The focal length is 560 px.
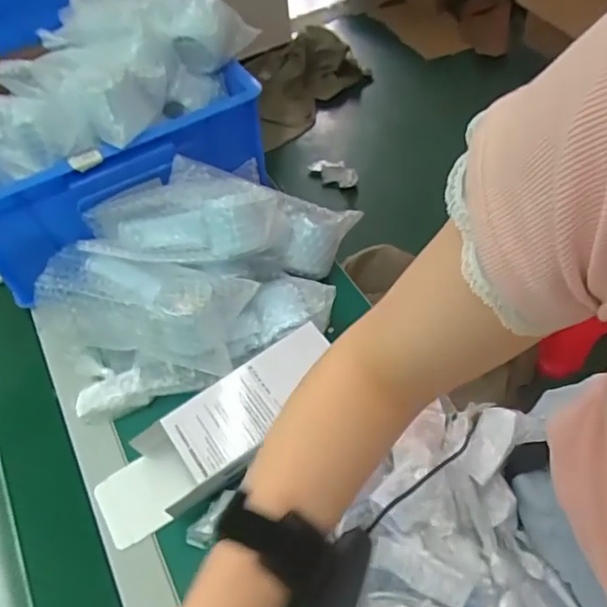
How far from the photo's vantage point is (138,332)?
0.527 metres

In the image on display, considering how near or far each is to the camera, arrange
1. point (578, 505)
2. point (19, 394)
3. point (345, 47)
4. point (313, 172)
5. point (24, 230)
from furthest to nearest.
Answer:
point (345, 47), point (313, 172), point (19, 394), point (24, 230), point (578, 505)

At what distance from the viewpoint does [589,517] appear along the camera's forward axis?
34.1cm

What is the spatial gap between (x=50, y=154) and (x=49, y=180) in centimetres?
2.8

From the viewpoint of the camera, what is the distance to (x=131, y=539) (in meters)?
0.498

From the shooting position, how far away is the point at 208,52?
605 mm

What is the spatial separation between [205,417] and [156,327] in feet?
0.323

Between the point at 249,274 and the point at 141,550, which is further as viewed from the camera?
the point at 249,274

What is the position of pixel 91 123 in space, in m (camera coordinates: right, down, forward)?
(-0.209, -0.178, 0.557)

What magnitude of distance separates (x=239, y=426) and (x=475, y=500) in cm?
19.9

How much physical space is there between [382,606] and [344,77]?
203.9 centimetres

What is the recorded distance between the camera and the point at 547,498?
434 millimetres

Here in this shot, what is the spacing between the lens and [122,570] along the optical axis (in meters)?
0.487

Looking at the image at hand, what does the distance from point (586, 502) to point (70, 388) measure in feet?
1.569

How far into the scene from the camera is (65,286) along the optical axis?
546 millimetres

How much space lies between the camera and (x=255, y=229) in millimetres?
542

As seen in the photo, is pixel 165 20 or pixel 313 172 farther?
pixel 313 172

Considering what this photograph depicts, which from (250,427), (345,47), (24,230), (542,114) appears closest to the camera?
(542,114)

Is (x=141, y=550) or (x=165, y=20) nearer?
(x=141, y=550)

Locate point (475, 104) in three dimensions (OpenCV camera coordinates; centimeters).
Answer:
(75.5, -87.5, 247.6)

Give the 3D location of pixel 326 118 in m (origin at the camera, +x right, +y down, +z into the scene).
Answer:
(0.084, -0.684, 2.083)

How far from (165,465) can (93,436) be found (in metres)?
0.083

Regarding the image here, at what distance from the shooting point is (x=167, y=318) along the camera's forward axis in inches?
20.13
